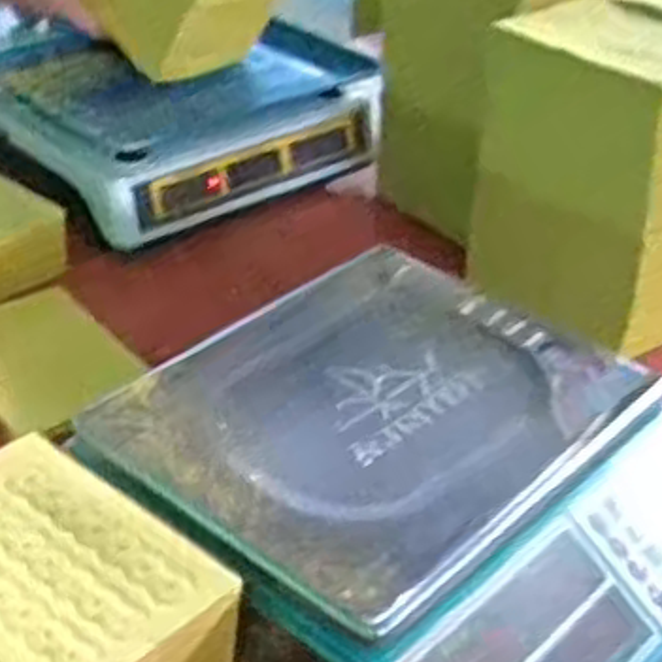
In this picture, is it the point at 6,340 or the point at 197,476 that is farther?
the point at 6,340

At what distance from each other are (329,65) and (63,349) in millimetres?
462

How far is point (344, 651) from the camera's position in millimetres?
529

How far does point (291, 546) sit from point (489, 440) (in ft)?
0.49

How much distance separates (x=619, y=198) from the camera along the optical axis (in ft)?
2.79

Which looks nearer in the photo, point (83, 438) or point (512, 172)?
point (83, 438)

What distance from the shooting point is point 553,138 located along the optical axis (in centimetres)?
87.4

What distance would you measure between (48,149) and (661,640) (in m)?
0.64

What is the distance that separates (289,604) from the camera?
544 mm

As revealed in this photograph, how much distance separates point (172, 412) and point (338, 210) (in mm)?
484

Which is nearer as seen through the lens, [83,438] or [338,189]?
[83,438]

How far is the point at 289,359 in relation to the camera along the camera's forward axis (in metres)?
0.68

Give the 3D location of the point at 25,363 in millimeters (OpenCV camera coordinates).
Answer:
(-224, 23, 801)

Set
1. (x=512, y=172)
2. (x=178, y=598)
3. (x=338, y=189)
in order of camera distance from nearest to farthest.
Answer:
(x=178, y=598), (x=512, y=172), (x=338, y=189)

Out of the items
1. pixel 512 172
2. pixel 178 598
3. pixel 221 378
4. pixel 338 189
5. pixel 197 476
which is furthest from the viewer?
pixel 338 189

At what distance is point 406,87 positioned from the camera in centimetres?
101.1

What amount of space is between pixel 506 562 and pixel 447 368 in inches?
5.47

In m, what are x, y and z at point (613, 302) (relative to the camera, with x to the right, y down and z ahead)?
(0.219, -0.020, 0.894)

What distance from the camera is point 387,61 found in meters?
1.03

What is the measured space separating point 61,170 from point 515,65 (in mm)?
381

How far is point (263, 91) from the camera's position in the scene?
3.587 feet

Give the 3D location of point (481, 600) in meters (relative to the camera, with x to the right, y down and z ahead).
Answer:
(0.077, 0.138, 0.566)

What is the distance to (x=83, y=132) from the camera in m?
0.93
